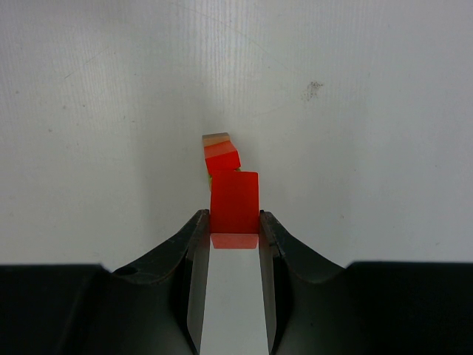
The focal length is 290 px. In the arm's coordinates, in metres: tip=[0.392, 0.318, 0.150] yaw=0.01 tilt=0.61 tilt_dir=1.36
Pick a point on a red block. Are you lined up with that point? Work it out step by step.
Red block: at (235, 202)
Where the gripper would land if lowered straight down: (233, 217)
Gap right in the image ~ 0.001 m
Gap up in the image ~ 0.008 m
Image right, in the arm's axes = (cos(yaw), sin(yaw)) = (cos(0.01), sin(0.01)) = (1.000, 0.010)
Image up, in the arm's axes = (-sin(yaw), cos(yaw)) = (-0.010, 1.000)
Move = gap right * image right + gap up * image up = 0.001 * (1.000, 0.010) + 0.008 * (-0.010, 1.000) = (0.001, 0.008) m
Goal = tip + move = (0.392, 0.318) + (0.001, 0.008) = (0.393, 0.326) m
Length of the move = sqrt(0.001**2 + 0.008**2) = 0.008 m
Lined up (within 0.02 m)? 0.008 < 0.02, so yes
